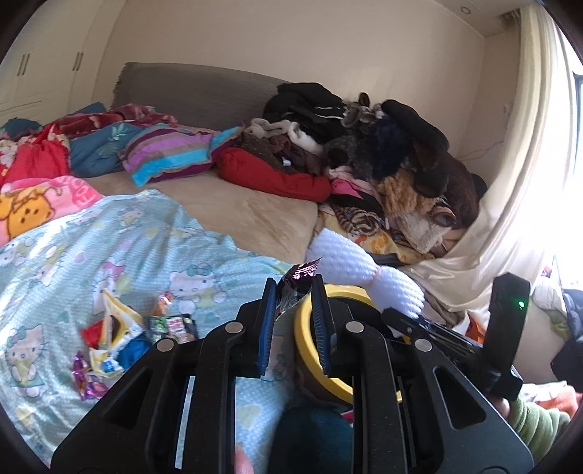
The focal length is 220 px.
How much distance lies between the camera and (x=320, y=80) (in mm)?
1434

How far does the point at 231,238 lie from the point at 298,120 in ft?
2.621

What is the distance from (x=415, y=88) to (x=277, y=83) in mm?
1119

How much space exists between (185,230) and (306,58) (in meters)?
1.650

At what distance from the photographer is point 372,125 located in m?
0.931

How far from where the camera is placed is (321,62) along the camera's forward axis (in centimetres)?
136.9

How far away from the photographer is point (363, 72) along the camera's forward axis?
1.361 metres

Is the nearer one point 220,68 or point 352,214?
point 352,214

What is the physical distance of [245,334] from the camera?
0.077m

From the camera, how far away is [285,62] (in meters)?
1.392

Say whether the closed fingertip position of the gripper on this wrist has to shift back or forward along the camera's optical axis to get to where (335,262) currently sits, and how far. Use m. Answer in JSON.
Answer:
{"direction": "forward", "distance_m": 0.075}

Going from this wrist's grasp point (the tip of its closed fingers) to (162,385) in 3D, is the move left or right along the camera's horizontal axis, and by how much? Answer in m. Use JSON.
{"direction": "left", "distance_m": 0.038}

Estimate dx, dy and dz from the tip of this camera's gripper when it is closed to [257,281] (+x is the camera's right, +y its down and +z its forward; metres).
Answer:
(-0.065, 0.060, 0.293)

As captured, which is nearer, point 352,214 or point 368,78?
point 352,214

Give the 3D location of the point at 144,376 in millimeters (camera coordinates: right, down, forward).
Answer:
(-48, 47, 50)

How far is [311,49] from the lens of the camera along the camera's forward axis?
1324 mm

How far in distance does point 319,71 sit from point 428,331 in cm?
182.3

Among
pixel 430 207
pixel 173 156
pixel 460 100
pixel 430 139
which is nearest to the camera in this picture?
pixel 173 156

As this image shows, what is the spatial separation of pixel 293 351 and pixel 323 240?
0.739ft

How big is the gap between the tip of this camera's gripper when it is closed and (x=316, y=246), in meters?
0.092

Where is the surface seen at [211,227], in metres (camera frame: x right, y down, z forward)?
(-0.208, -0.012, 0.561)

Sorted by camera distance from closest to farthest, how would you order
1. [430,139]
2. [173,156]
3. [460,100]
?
[173,156] < [430,139] < [460,100]

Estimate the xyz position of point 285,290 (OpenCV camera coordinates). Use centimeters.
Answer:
(-0.3, 3.2, 12.0)

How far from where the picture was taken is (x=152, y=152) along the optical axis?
62.8 cm

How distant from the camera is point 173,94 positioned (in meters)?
1.339

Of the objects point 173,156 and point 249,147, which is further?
point 249,147

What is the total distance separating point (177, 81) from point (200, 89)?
25.4 cm
